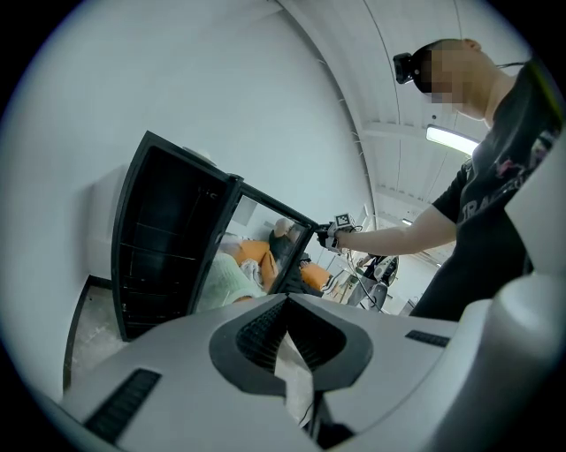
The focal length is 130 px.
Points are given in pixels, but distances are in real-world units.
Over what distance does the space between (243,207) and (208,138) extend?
2.201 feet

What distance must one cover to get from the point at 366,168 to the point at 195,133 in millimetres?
3024

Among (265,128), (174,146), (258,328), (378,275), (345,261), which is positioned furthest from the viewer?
(345,261)

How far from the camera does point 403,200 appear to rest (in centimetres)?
253.1

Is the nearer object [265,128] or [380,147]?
[265,128]

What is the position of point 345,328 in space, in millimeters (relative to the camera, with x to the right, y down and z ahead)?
(32, 53, 56)

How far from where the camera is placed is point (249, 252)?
101.9 centimetres

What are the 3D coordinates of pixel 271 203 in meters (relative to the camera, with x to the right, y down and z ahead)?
(-0.047, -0.088, 0.483)

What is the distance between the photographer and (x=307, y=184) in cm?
152.4

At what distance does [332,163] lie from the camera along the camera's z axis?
167.7 cm

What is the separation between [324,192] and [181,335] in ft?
6.365

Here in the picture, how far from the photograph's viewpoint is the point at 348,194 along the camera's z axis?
2314 mm

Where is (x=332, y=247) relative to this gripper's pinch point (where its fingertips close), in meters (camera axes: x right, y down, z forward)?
(0.192, 0.030, 0.414)

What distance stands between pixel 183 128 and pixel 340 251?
1.120m

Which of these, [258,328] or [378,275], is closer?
[258,328]

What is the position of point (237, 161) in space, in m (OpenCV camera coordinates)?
(-0.356, -0.504, 0.934)

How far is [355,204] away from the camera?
8.907 ft

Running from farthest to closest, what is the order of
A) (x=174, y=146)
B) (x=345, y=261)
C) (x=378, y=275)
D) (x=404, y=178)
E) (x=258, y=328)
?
1. (x=345, y=261)
2. (x=404, y=178)
3. (x=378, y=275)
4. (x=174, y=146)
5. (x=258, y=328)

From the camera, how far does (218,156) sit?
83.1cm

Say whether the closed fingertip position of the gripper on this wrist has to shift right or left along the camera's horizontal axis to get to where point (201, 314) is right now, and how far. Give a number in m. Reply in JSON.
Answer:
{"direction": "left", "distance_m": 0.059}

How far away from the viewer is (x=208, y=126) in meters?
0.694

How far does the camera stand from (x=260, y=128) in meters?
0.925

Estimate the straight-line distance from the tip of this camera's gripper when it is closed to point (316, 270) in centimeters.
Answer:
163.3

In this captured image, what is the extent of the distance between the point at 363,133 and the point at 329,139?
0.733m

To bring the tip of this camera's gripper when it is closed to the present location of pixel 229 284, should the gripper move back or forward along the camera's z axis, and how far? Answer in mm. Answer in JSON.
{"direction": "forward", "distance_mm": 535}

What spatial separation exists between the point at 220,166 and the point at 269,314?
1.035 meters

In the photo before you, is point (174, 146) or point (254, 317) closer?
point (254, 317)
